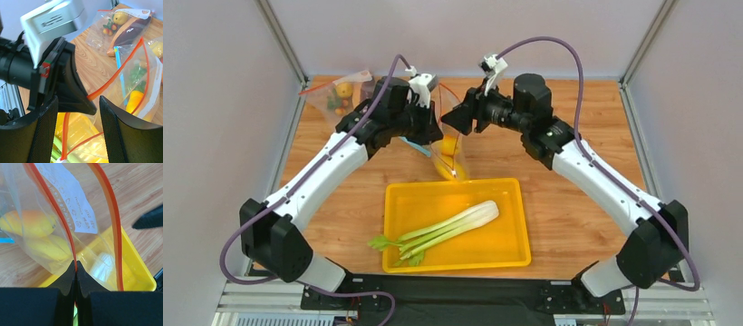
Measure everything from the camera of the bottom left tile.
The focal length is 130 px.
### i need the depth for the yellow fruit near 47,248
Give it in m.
Roughly 0.295 m.

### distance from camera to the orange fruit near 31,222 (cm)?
Its depth is about 26.4 cm.

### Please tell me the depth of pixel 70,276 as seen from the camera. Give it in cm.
9.7 cm.

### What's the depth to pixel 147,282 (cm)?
Its depth is about 43.0 cm.

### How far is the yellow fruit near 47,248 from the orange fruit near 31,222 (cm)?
Approximately 6.6 cm.

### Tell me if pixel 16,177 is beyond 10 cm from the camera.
yes

